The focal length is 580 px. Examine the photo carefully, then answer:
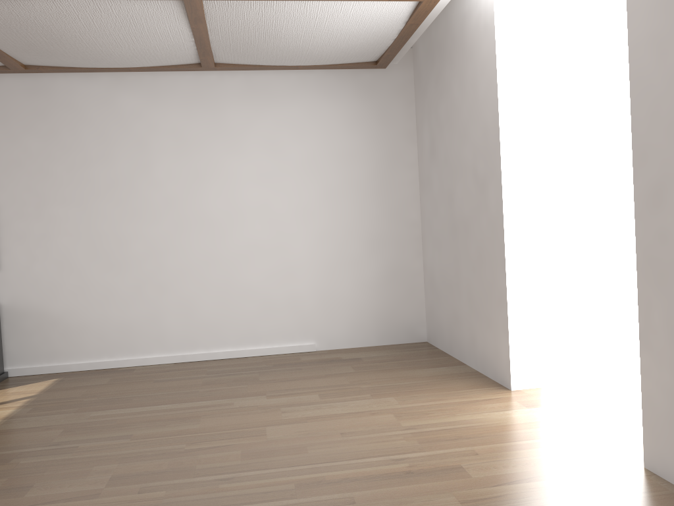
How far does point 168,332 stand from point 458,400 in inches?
102

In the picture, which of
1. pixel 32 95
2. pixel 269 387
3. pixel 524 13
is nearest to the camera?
pixel 524 13

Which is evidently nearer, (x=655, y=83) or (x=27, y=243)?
(x=655, y=83)

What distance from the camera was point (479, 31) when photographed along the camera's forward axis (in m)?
3.69

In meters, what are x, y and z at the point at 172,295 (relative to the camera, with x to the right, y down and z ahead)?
(-1.37, 0.35, 4.88)

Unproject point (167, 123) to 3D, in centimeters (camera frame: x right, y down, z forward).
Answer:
(-140, -107, 484)

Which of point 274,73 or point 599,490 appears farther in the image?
point 274,73

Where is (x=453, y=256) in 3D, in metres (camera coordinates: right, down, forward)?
(0.88, 0.03, 4.41)

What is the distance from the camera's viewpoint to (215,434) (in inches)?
119

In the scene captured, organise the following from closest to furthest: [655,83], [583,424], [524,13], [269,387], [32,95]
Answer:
[655,83], [583,424], [524,13], [269,387], [32,95]

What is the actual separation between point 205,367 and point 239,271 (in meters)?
0.84

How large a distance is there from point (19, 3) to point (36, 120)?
5.36 feet

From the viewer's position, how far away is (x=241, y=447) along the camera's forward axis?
111 inches

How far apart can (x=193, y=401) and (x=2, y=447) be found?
1057 millimetres

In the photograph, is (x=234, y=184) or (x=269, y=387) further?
(x=234, y=184)

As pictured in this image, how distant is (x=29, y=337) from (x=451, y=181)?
3.57 metres

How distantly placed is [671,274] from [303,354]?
3272mm

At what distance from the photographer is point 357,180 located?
5083 millimetres

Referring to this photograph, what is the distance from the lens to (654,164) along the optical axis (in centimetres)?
218

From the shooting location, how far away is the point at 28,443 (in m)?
3.04

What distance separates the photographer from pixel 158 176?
4.84 meters

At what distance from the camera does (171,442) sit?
2.94m

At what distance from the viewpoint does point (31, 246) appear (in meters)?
4.70
